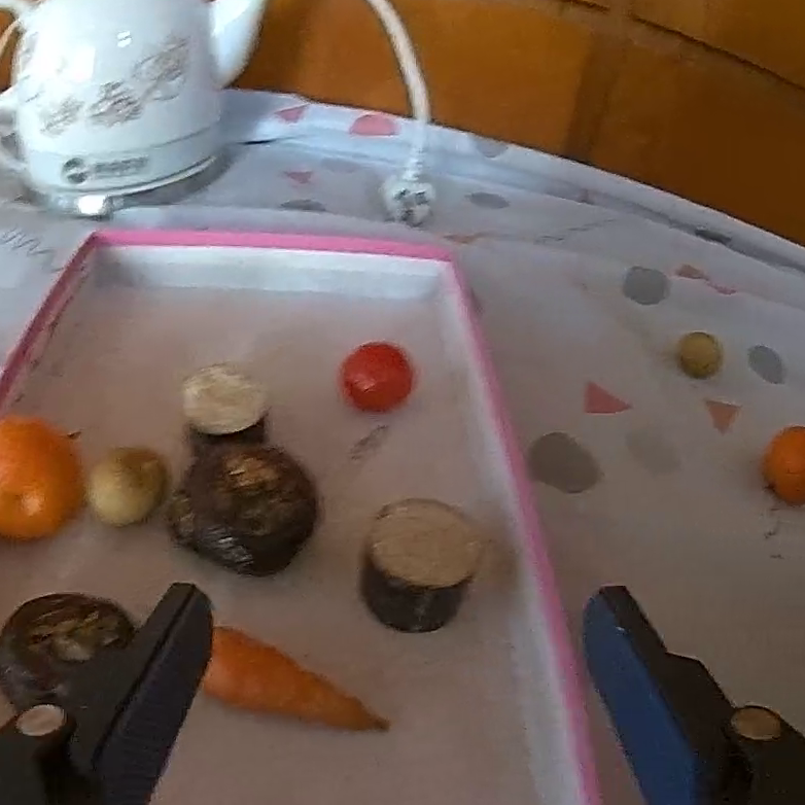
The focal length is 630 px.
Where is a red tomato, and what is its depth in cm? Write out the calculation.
Position in the image: (376, 376)
Opposite edges: (340, 377), (413, 377)
Apparent span = 413 - 340 = 73 px
Real span ≈ 2.9 cm
Distance from the camera = focal length * real span / apparent span = 630 * 2.9 / 73 = 25.0 cm
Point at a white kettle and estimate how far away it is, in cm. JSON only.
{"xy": [124, 55], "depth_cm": 30.3}
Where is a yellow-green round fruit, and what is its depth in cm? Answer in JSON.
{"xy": [130, 483], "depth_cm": 18.9}
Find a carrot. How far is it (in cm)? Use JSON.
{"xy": [249, 673], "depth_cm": 15.5}
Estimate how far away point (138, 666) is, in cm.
8.3
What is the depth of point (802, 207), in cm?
46.9
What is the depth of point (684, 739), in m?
0.069
